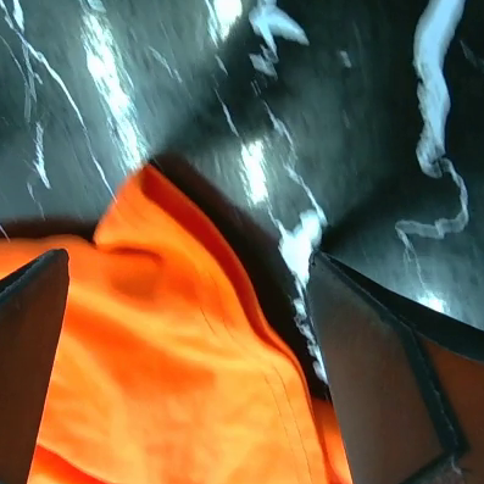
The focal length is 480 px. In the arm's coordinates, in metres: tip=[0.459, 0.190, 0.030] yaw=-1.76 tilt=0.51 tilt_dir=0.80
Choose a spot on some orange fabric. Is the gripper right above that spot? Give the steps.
Orange fabric: pixel (178, 390)
Going straight down, the gripper lands at: (199, 241)
Offset right in the image: about -0.006 m
Offset up in the image: about -0.079 m
Image right, in the arm's axes = (cos(yaw), sin(yaw)) = (cos(-1.76), sin(-1.76)) = (-0.188, -0.982)
Image up, in the arm's axes = (-sin(yaw), cos(yaw)) = (0.982, -0.188)
Move = offset right * image right + offset up * image up = -0.006 * (-0.188, -0.982) + (-0.079) * (0.982, -0.188) = (-0.076, 0.021) m
Goal = tip + move = (0.459, 0.190) + (-0.076, 0.021) = (0.383, 0.211) m
Distance to move = sqrt((-0.076)^2 + 0.021^2) = 0.079 m
Lined up (within 0.02 m)? 0.079 >= 0.02, so no
